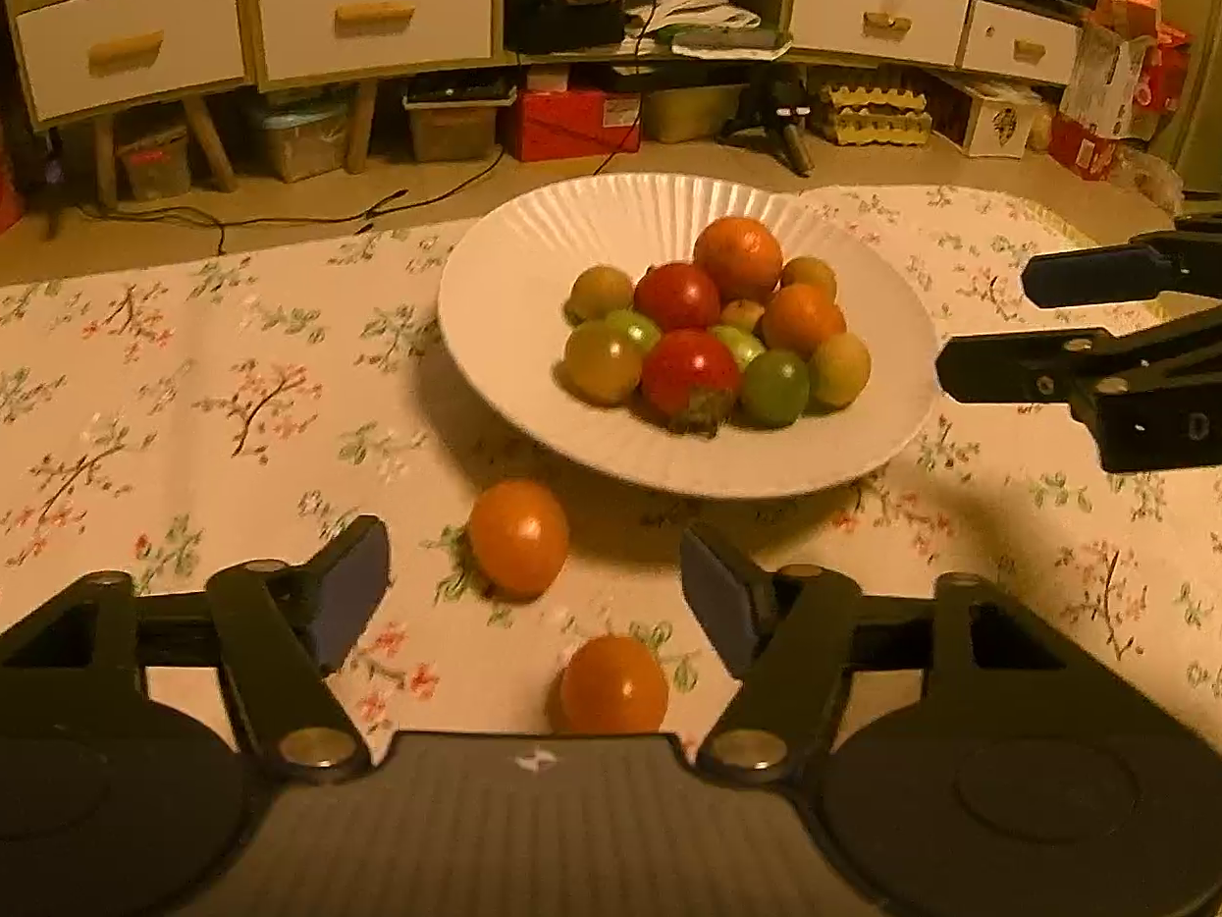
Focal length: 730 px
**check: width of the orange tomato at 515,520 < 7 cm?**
Yes

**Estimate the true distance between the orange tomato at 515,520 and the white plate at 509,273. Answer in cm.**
Around 13.0 cm

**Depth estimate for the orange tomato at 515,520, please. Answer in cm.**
Around 22.6 cm

